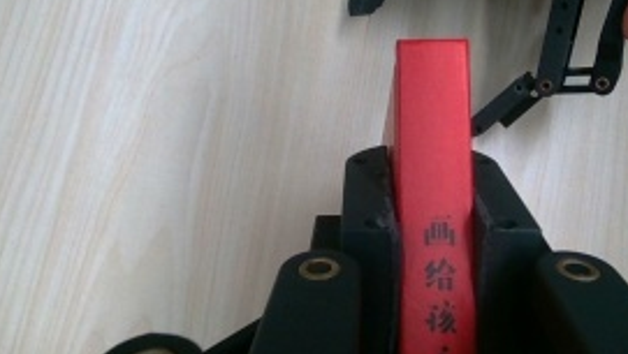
What distance is point [300, 311] from the camera at (cm)? Round it. Just the number. 6
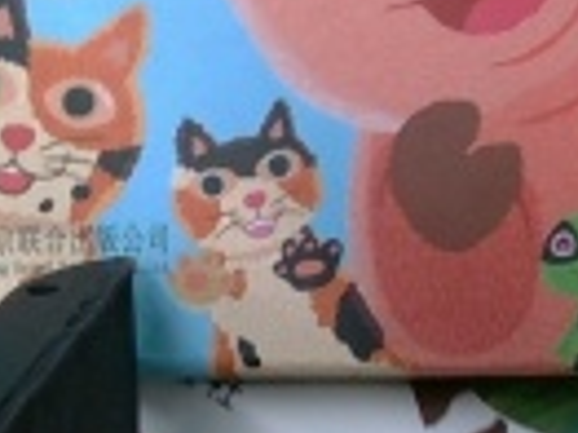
What distance is point [311, 112] from the camera at (cm)? Round it. Just the number. 9
